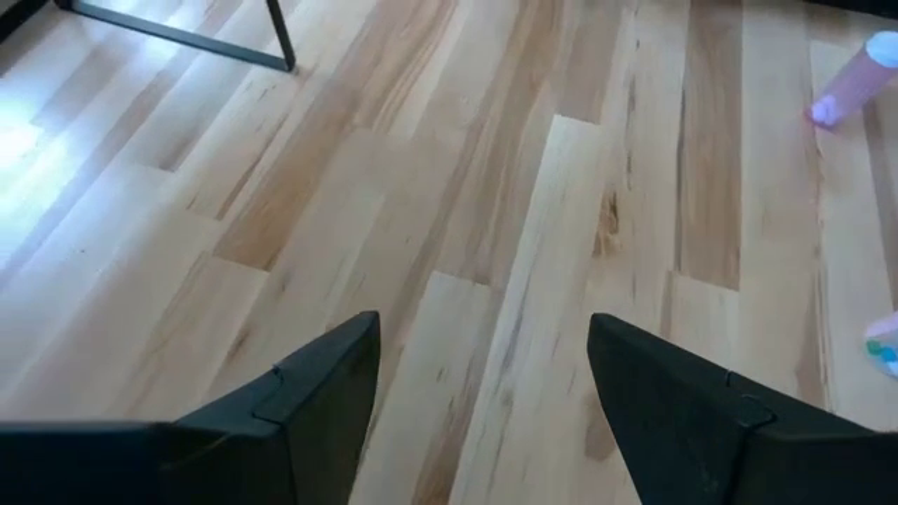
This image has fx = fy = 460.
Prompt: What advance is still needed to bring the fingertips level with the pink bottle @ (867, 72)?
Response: Approximately 22.1 centimeters

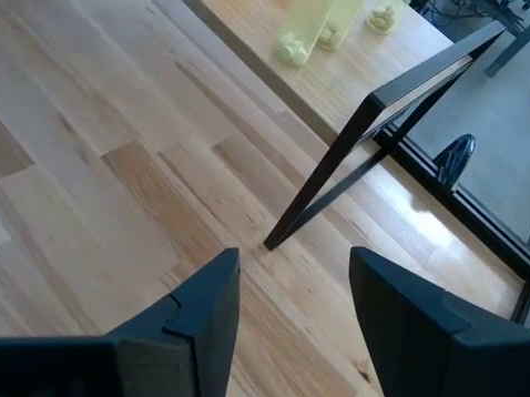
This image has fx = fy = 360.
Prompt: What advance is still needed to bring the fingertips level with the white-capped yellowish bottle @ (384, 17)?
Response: Approximately 20.8 centimeters

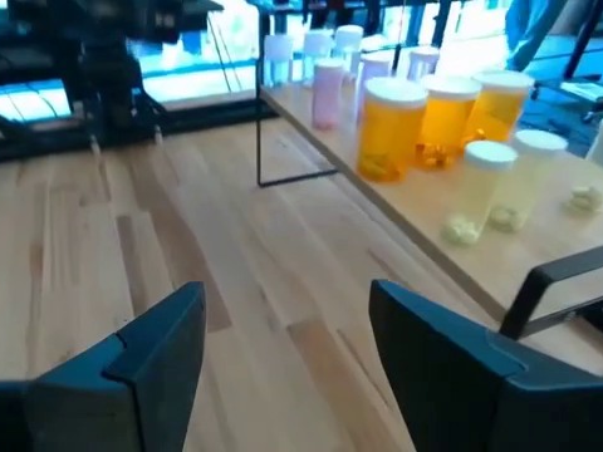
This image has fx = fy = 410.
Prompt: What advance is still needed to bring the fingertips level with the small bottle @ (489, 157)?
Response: Approximately 12.8 centimeters

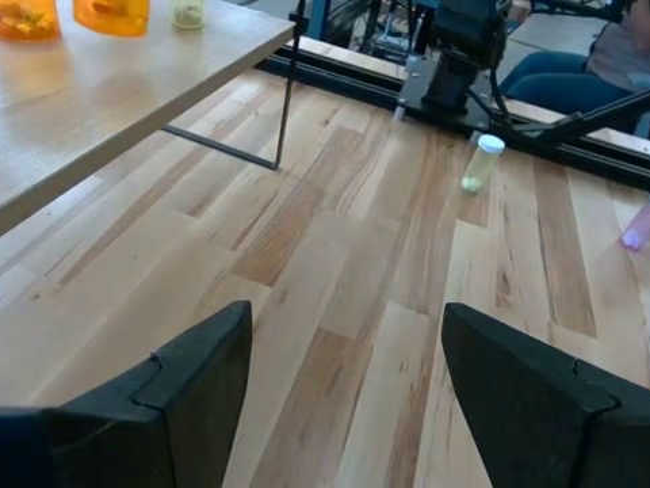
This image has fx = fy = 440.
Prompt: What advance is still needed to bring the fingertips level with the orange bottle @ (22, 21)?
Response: Approximately 19.2 centimeters

